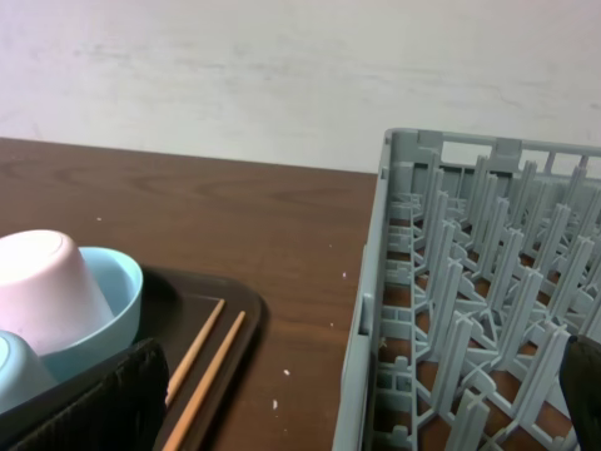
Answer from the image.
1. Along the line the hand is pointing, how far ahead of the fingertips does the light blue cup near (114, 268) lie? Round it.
0.20 meters
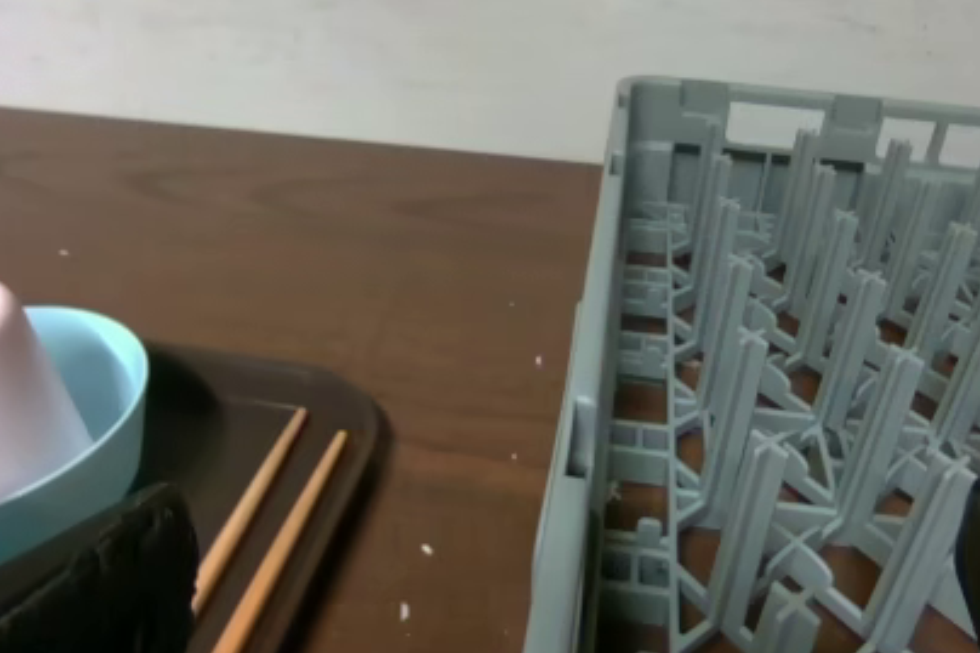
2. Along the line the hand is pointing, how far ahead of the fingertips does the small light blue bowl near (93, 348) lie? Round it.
0.20 meters
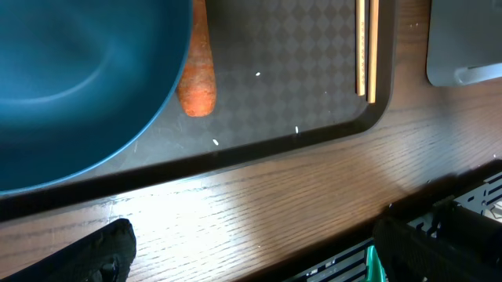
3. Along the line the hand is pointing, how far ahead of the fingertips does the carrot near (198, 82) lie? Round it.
0.10 meters
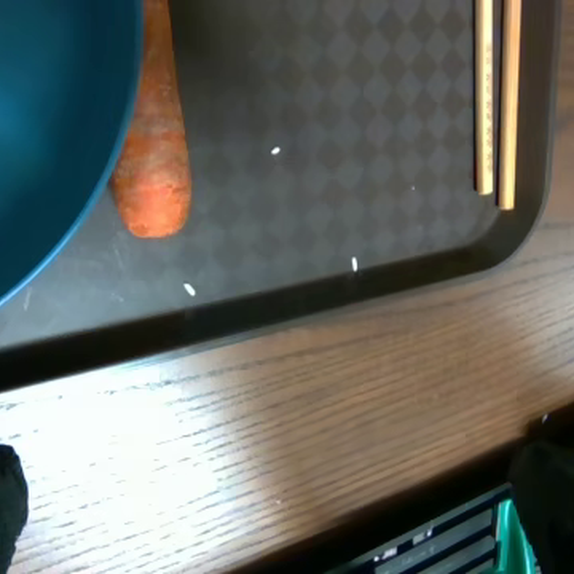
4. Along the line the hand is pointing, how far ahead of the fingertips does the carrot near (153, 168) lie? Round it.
0.10 meters
